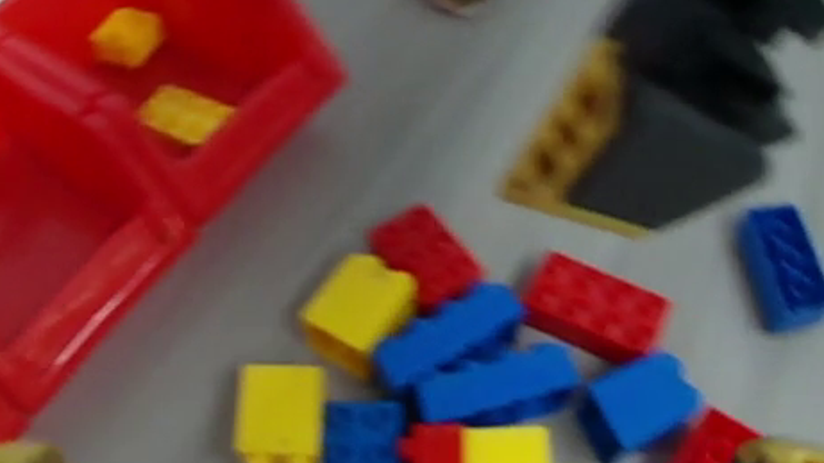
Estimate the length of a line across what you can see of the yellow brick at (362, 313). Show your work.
Actual size ≈ 3.6 cm
Opposite edges: (322, 285), (391, 333)
Size in the image = √((391 - 322)² + (333 - 285)²) = 84 px
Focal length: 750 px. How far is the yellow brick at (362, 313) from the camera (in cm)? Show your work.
Depth = focal length · actual size / size in the image = 750 · 3.6 / 84 = 32.1 cm
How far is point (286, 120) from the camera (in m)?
0.377
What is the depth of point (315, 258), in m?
0.363
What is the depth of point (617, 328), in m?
0.307
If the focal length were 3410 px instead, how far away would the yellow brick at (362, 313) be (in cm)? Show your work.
Depth = focal length · actual size / size in the image = 3410 · 3.6 / 84 = 146.1 cm
